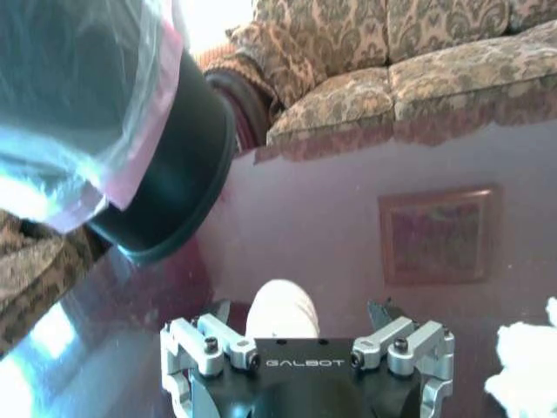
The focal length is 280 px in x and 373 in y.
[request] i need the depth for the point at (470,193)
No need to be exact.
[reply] The depth of the point at (470,193) is 44 cm.
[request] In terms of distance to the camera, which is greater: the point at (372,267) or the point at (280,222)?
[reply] Comparing the point at (372,267) with the point at (280,222), the object at greater depth is the point at (280,222).
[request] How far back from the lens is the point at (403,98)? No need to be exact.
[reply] The distance between the lens and the point at (403,98) is 107 cm.
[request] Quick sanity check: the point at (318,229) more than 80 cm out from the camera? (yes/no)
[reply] no
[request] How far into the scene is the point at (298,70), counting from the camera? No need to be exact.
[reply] In this image, the depth of the point at (298,70) is roughly 139 cm.
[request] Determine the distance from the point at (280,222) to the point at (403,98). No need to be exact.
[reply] The 3D distance between the point at (280,222) and the point at (403,98) comes to 79 cm.
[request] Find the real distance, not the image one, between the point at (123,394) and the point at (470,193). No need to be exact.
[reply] The point at (123,394) and the point at (470,193) are 52 cm apart.
